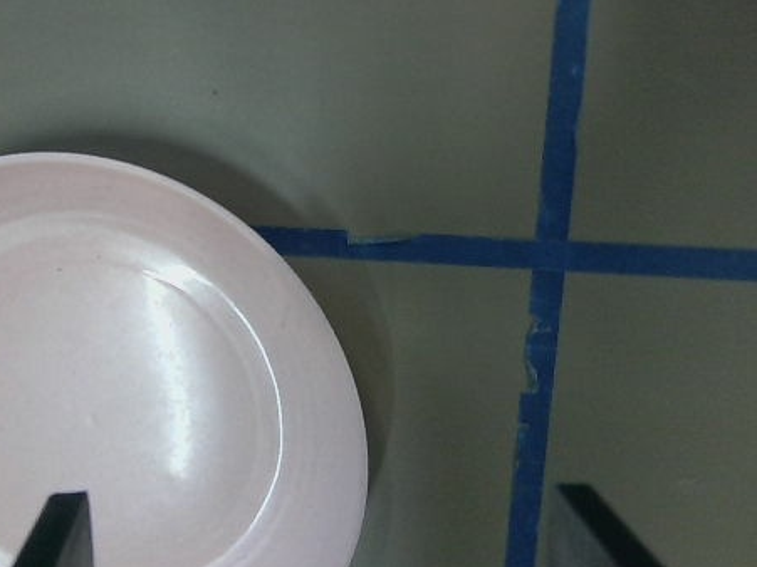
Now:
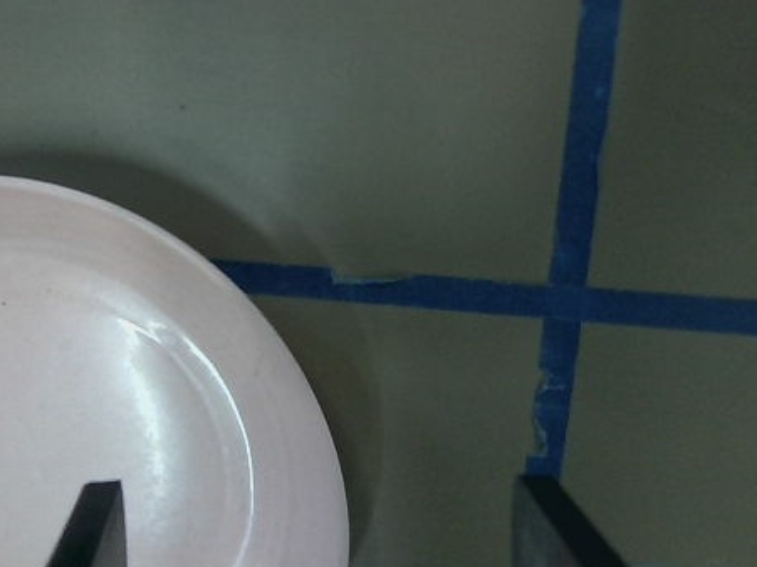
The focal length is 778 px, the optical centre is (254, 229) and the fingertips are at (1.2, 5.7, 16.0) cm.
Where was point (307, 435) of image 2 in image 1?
[330, 379]
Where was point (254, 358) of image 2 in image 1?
[282, 311]
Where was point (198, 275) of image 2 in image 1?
[234, 236]
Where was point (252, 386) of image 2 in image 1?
[280, 336]
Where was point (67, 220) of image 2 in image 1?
[117, 192]
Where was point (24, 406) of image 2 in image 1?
[77, 361]
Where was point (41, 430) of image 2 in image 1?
[92, 382]
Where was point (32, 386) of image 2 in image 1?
[85, 343]
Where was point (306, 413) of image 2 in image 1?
[329, 359]
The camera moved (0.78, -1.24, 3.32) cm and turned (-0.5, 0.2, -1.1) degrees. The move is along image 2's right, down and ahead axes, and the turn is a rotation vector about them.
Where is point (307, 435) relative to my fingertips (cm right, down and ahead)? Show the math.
In image 1: (330, 379)
Lens distortion: small
With the camera's turn undone = (330, 379) rotated by (0.5, -0.2, 1.1) degrees = (324, 373)
Disparity in y = 373 - 435 = -62 px
Pixels from centre = 373 - 229 = 144 px
Depth = (focal length * move down - pixels from centre * move ahead) / disparity = (778 * (-1.24) - 144 * 3.32) / (-62) = (-964.72 - 478.08) / (-62) = -1442.8 / (-62) = 23.3 cm
Right of the camera = (x - centre x) * depth / focal length = (307 - 254) * 23.3 / 778 = 1.6 cm
Down from the camera = (y - centre y) * depth / focal length = (435 - 229) * 23.3 / 778 = 6.2 cm
From the fingertips = (right, down, depth) - fingertips = (1.6, 6.2, 23.3) - (1.2, 5.7, 16.0) = (0.4, 0.5, 7.3) cm
Is that point where the fingertips would close? no
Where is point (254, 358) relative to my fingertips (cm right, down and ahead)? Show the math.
In image 1: (282, 311)
Lens distortion: small
With the camera's turn undone = (282, 311) rotated by (0.5, -0.2, 1.1) degrees = (278, 305)
Disparity in y = 305 - 358 = -53 px
Pixels from centre = 305 - 229 = 76 px
Depth = (focal length * move down - pixels from centre * move ahead) / disparity = (778 * (-1.24) - 76 * 3.32) / (-53) = (-964.72 - 252.32) / (-53) = -1217.04 / (-53) = 23.0 cm
Right of the camera = (x - centre x) * depth / focal length = (254 - 254) * 23.0 / 778 = 0.0 cm
Down from the camera = (y - centre y) * depth / focal length = (358 - 229) * 23.0 / 778 = 3.8 cm
From the fingertips = (right, down, depth) - fingertips = (0.0, 3.8, 23.0) - (1.2, 5.7, 16.0) = (-1.2, -1.9, 7.0) cm
Is that point where the fingertips would close? no
